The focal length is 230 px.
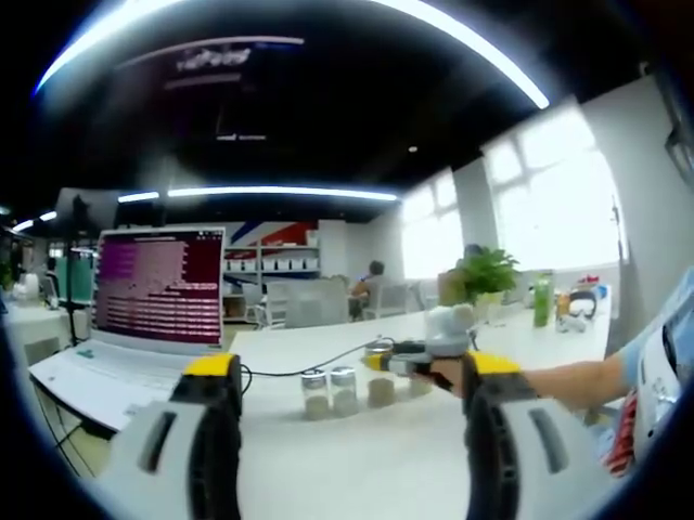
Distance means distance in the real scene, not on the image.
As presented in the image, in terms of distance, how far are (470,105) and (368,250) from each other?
13.766 ft

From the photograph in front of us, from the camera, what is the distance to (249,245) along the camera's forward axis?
492.8 cm

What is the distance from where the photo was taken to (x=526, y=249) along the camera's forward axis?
6.819 feet

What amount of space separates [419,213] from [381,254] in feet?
5.312

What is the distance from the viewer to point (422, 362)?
0.967 ft

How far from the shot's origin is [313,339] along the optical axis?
3.010 ft

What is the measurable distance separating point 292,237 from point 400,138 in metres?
3.496

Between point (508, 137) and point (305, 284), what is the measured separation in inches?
116.96

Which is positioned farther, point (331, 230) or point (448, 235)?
point (331, 230)

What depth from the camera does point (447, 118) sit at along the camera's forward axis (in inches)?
86.52

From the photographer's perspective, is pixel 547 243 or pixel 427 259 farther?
pixel 427 259

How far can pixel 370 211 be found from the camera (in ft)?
18.057

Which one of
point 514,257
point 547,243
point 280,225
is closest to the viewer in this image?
point 547,243

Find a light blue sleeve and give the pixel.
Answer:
(633, 364)

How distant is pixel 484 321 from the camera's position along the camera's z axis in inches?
36.82

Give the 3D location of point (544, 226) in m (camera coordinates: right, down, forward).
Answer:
(2.119, -0.337, 1.826)

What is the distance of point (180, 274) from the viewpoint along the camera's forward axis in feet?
1.090

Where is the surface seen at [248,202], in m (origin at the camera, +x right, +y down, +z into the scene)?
(-2.431, -1.284, 4.747)
